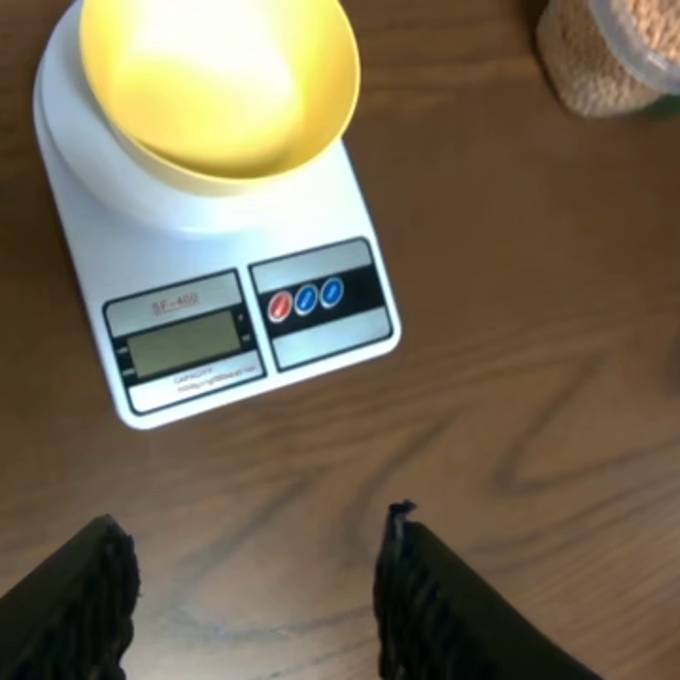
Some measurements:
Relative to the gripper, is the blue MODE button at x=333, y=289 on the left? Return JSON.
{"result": false}
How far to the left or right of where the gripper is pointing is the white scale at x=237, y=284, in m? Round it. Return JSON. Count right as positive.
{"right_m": -0.01}
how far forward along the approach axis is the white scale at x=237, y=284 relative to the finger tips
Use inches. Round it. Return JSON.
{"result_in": 8}
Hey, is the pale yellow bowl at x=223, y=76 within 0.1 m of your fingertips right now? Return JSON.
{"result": false}
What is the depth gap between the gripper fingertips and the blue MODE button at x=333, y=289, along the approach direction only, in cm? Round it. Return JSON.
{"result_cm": 22}
